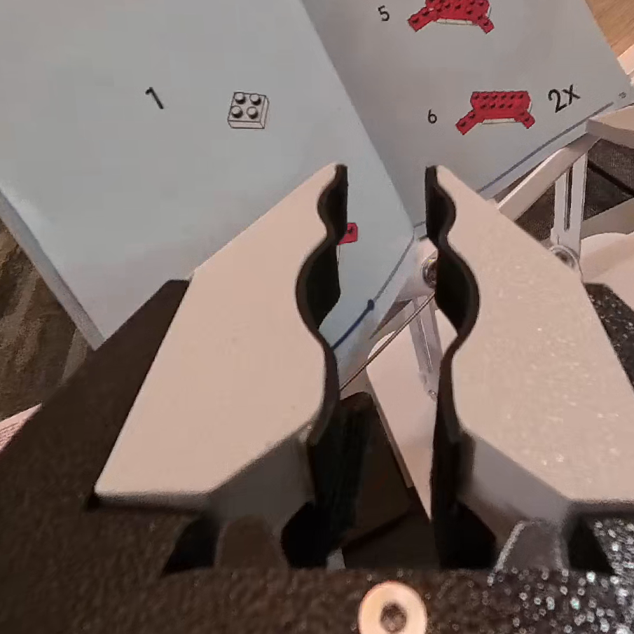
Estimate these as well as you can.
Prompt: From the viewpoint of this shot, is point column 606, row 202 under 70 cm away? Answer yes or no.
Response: No

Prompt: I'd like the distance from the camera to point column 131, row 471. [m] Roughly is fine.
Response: 0.07 m

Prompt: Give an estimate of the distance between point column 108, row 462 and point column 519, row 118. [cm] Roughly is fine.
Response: 20 cm

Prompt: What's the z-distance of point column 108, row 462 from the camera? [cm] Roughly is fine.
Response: 7 cm

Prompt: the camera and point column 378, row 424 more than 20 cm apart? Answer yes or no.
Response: Yes

